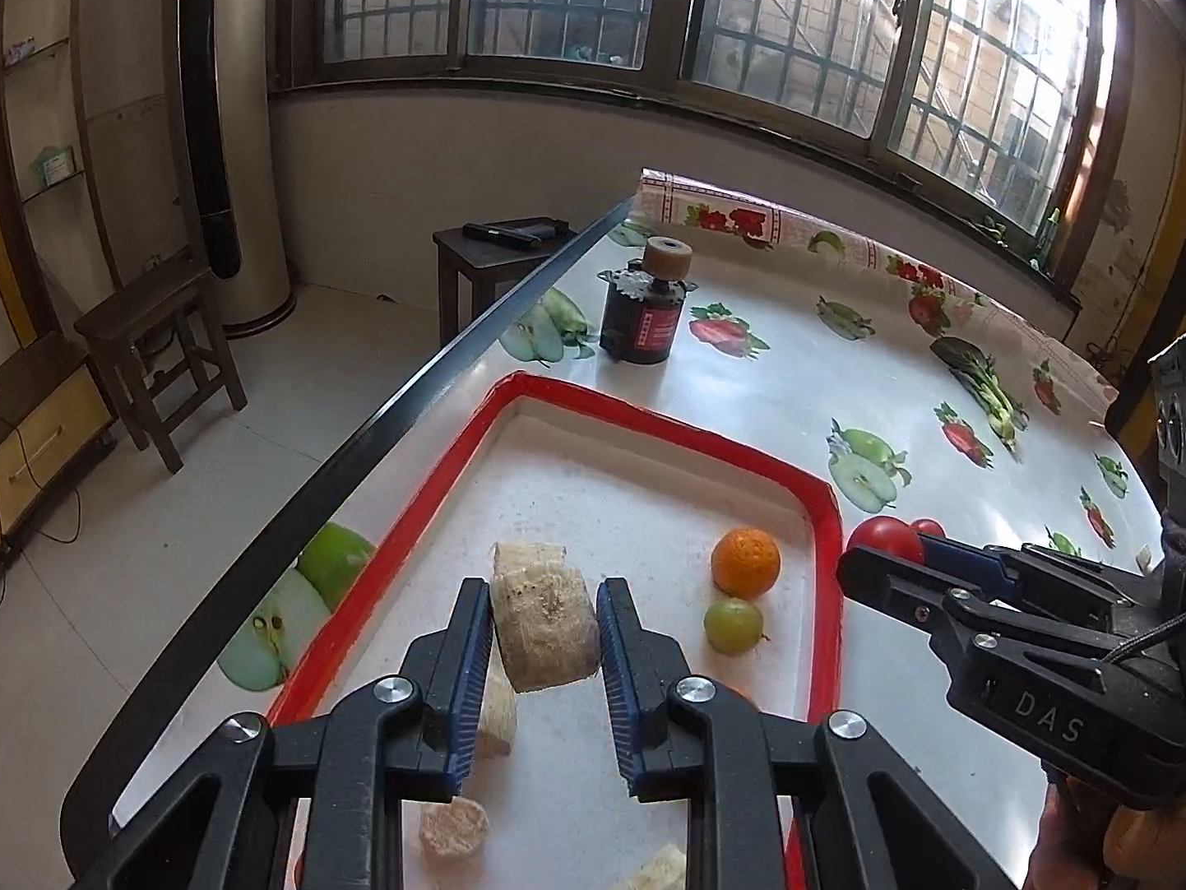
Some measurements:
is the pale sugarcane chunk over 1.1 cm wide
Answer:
yes
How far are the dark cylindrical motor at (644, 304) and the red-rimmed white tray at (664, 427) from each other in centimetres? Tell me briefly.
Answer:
Looks like 10.7 cm.
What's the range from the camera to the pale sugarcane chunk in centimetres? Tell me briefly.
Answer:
Approximately 10.9 cm.
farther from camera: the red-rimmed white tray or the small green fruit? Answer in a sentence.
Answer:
The red-rimmed white tray, it's more distant.
